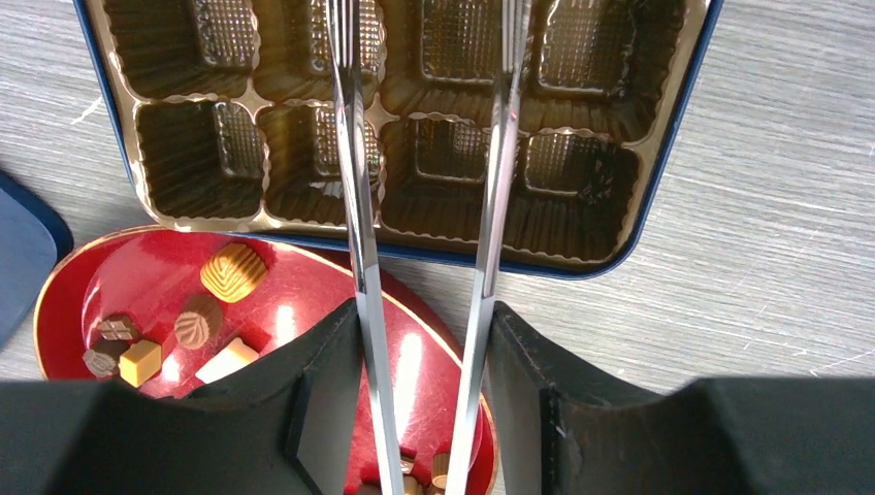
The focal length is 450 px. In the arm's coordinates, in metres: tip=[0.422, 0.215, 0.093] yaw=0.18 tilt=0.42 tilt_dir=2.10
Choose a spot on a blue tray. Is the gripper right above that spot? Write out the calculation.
Blue tray: pixel (439, 257)
Spot straight below the gripper: (449, 218)
Error right in the picture ≈ 0.003 m
Error up in the picture ≈ 0.009 m (measured parallel to the ground, though from here the point appears below the landing spot)
Picture right, in the arm's axes = (cos(yaw), sin(yaw)) = (cos(0.18), sin(0.18)) = (0.984, 0.179)
Picture up, in the arm's axes = (-sin(yaw), cos(yaw)) = (-0.179, 0.984)
Move = error right × picture right + error up × picture up = 0.003 × (0.984, 0.179) + 0.009 × (-0.179, 0.984) = (0.001, 0.009) m
Goal = tip + move = (0.422, 0.215) + (0.001, 0.009) = (0.423, 0.224) m
Distance to move = √(0.001² + 0.009²) = 0.009 m
Lined up (within 0.02 m)? 0.009 < 0.02, so yes
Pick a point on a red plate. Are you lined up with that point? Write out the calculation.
Red plate: pixel (132, 273)
Spot straight below the gripper: (449, 218)
Error right in the picture ≈ -0.190 m
Error up in the picture ≈ -0.049 m
Picture right, in the arm's axes = (cos(yaw), sin(yaw)) = (cos(0.18), sin(0.18)) = (0.984, 0.179)
Picture up, in the arm's axes = (-sin(yaw), cos(yaw)) = (-0.179, 0.984)
Move = error right × picture right + error up × picture up = -0.190 × (0.984, 0.179) + (-0.049) × (-0.179, 0.984) = (-0.178, -0.082) m
Goal = tip + move = (0.422, 0.215) + (-0.178, -0.082) = (0.244, 0.133) m
Distance to move = √((-0.178)² + (-0.082)²) = 0.196 m
Lined up (within 0.02 m)? 0.196 ≥ 0.02, so no
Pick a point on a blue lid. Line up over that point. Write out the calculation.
Blue lid: pixel (34, 232)
Spot straight below the gripper: (449, 218)
Error right in the picture ≈ -0.247 m
Error up in the picture ≈ -0.025 m
Picture right, in the arm's axes = (cos(yaw), sin(yaw)) = (cos(0.18), sin(0.18)) = (0.984, 0.179)
Picture up, in the arm's axes = (-sin(yaw), cos(yaw)) = (-0.179, 0.984)
Move = error right × picture right + error up × picture up = -0.247 × (0.984, 0.179) + (-0.025) × (-0.179, 0.984) = (-0.239, -0.069) m
Goal = tip + move = (0.422, 0.215) + (-0.239, -0.069) = (0.183, 0.146) m
Distance to move = √((-0.239)² + (-0.069)²) = 0.249 m
Already lined up (within 0.02 m)? 0.249 ≥ 0.02, so no
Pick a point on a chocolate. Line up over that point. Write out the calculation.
Chocolate: pixel (198, 320)
Spot straight below the gripper: (449, 218)
Error right in the picture ≈ -0.142 m
Error up in the picture ≈ -0.068 m
Picture right, in the arm's axes = (cos(yaw), sin(yaw)) = (cos(0.18), sin(0.18)) = (0.984, 0.179)
Picture up, in the arm's axes = (-sin(yaw), cos(yaw)) = (-0.179, 0.984)
Move = error right × picture right + error up × picture up = -0.142 × (0.984, 0.179) + (-0.068) × (-0.179, 0.984) = (-0.128, -0.092) m
Goal = tip + move = (0.422, 0.215) + (-0.128, -0.092) = (0.294, 0.123) m
Distance to move = √((-0.128)² + (-0.092)²) = 0.158 m
Already lined up (within 0.02 m)? 0.158 ≥ 0.02, so no
